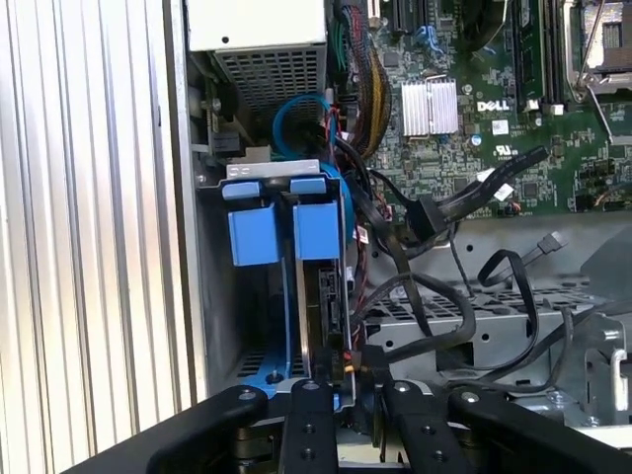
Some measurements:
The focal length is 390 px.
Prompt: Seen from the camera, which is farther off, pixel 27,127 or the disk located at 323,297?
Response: pixel 27,127

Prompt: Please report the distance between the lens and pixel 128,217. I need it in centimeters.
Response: 34.2 centimetres

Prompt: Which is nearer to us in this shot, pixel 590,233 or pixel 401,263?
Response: pixel 401,263

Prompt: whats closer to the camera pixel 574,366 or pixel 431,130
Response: pixel 574,366

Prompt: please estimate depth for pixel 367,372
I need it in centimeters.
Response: 13.8 centimetres

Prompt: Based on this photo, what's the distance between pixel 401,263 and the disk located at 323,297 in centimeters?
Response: 5.9 centimetres

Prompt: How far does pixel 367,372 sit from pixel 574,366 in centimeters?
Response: 14.7 centimetres

